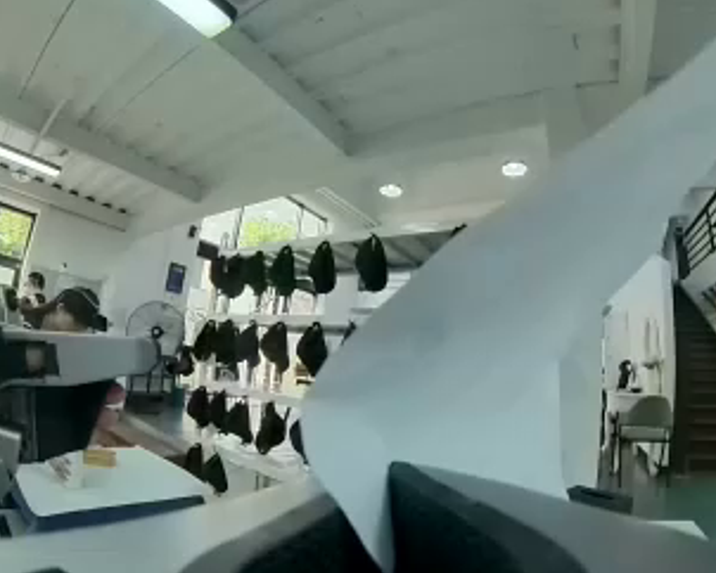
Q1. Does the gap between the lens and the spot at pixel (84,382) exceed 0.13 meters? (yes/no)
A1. Yes

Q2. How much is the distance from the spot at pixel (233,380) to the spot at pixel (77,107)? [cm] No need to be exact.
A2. Estimated: 247 centimeters.

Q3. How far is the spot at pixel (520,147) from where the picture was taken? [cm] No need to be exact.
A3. Somewhere near 200 centimeters.

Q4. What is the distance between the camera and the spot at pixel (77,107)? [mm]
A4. Looks like 2274 millimeters.

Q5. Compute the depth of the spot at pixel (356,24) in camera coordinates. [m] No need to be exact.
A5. 1.59 meters or so.

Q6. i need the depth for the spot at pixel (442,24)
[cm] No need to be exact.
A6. About 152 centimeters.

